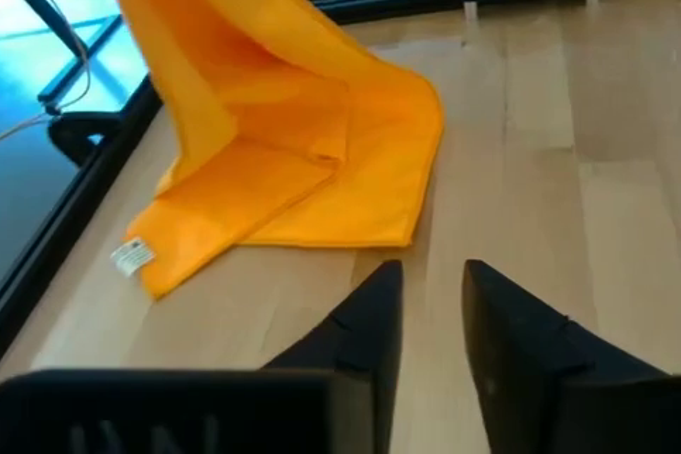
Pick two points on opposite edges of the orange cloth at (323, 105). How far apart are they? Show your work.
Actual size ~ 17.6 cm
Opposite edges: (174, 118), (435, 97)
Size in pixels = sqrt((435 - 174)**2 + (118 - 97)**2) = 262 px
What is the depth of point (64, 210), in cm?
36.1
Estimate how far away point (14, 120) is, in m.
2.226
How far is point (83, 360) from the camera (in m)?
0.290
